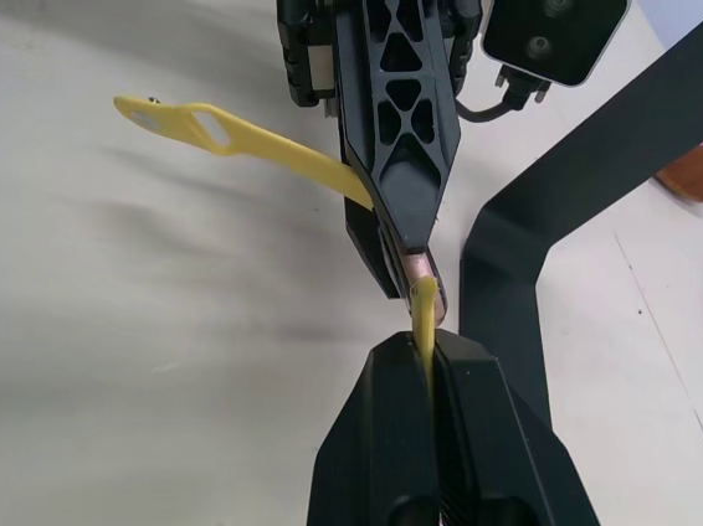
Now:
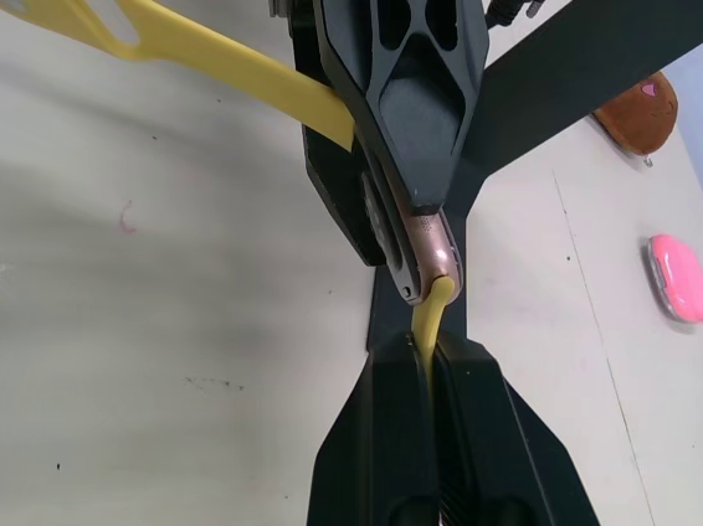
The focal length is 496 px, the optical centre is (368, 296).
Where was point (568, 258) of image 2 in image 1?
[639, 312]
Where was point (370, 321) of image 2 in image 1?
hidden
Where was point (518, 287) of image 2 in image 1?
[593, 343]
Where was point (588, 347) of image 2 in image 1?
[672, 399]
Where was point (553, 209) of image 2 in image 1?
[618, 265]
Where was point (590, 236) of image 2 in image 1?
[659, 287]
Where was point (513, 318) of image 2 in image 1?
[592, 374]
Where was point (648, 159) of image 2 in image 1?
out of view
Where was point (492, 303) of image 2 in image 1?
[569, 361]
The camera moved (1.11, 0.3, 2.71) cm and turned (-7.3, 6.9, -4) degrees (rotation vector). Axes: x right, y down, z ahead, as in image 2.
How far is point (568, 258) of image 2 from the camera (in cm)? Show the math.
Same point in image 1: (639, 312)
Lens distortion: small
With the camera's turn undone = (639, 312) rotated by (7.3, -6.9, 4) degrees = (567, 265)
Parallax in y = 265 - 258 = 7 px, too small to triangulate
Estimated depth: about 34.0 cm
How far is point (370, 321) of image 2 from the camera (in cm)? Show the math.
Same point in image 1: hidden, so can't triangulate
Estimated depth: about 20.4 cm
